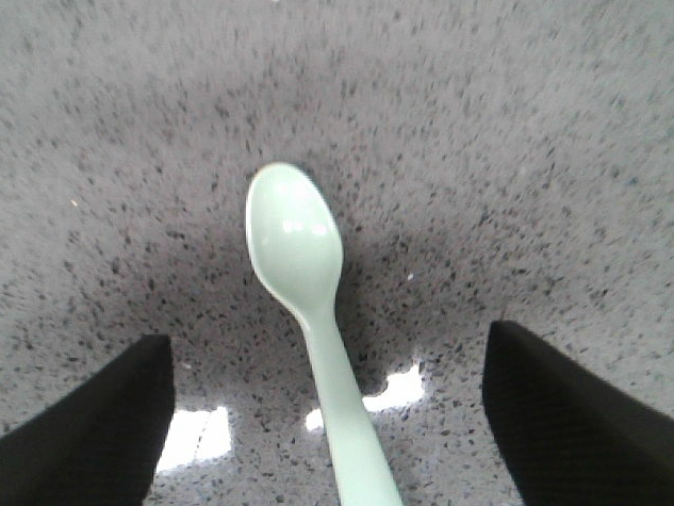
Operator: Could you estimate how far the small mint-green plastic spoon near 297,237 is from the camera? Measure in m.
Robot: 0.199 metres
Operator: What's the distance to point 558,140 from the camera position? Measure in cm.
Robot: 22.5 centimetres
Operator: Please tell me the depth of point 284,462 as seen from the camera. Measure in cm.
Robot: 20.4 centimetres
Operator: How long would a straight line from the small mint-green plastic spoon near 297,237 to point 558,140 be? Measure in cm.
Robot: 11.9 centimetres
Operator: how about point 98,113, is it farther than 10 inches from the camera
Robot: no
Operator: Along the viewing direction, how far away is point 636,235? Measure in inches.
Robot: 8.9 inches
